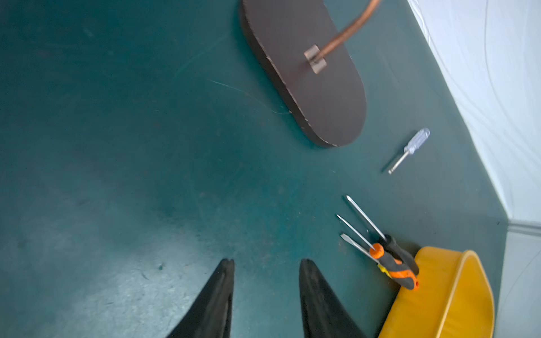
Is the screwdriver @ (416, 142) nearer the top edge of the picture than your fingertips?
Yes
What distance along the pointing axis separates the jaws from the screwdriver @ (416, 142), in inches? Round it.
Approx. 10 inches
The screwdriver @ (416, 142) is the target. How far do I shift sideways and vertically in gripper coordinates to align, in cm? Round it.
27 centimeters to the right, 3 centimeters down
